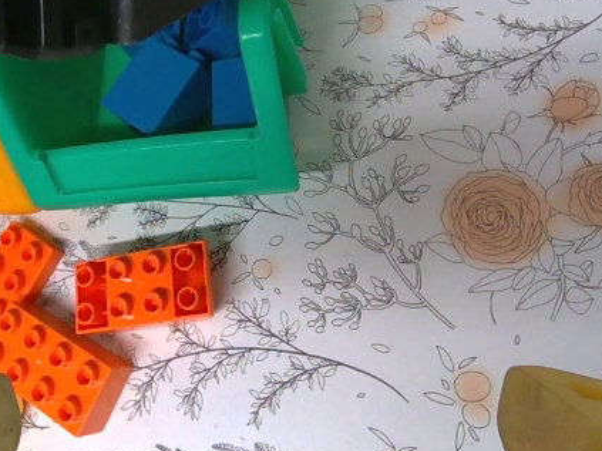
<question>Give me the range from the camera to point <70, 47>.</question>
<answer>11.7 cm</answer>
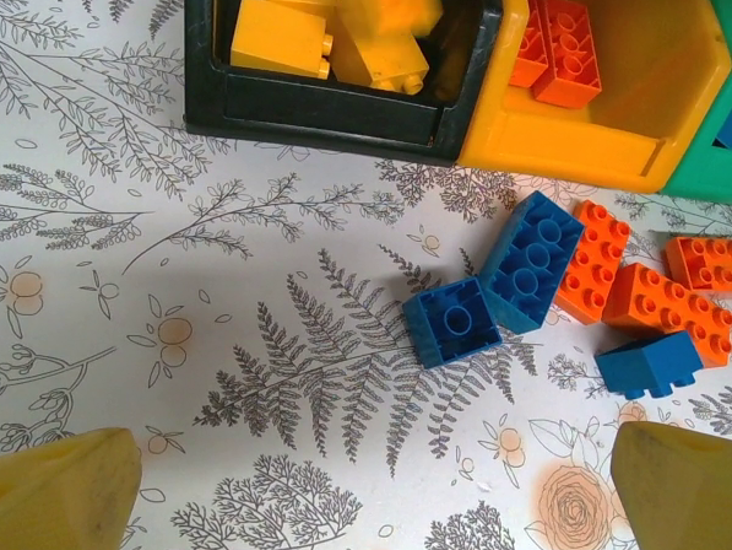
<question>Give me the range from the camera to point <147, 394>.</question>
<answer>18.4 cm</answer>
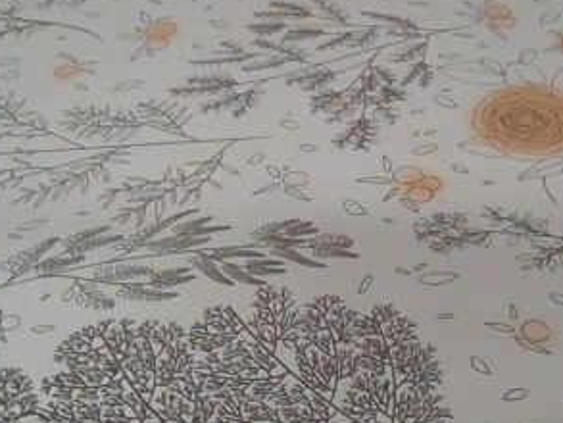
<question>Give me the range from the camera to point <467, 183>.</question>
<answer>24.2 cm</answer>
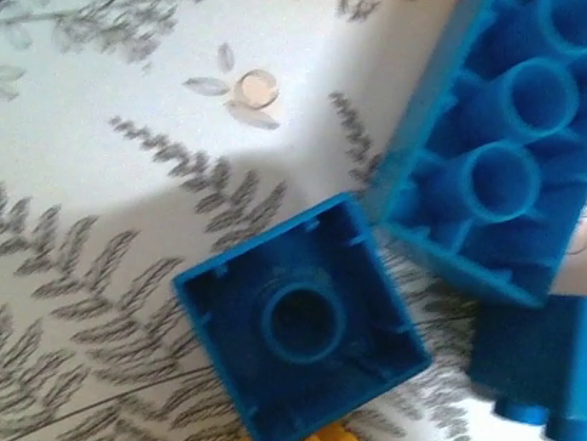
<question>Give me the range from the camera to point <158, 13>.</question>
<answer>11.0 cm</answer>
